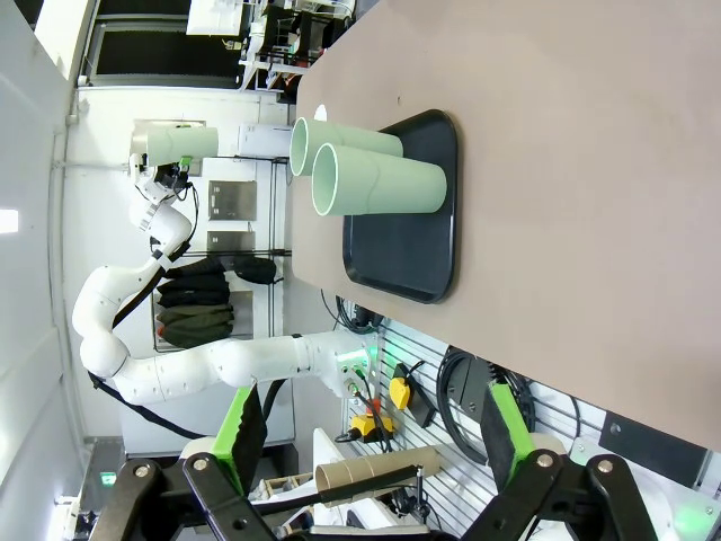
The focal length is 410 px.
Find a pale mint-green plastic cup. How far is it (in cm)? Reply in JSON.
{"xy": [356, 180], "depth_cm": 44.9}
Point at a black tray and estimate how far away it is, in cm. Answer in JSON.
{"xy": [399, 254], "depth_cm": 63.3}
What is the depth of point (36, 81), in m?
2.476
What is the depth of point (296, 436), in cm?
450.6
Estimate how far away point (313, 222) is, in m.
0.995
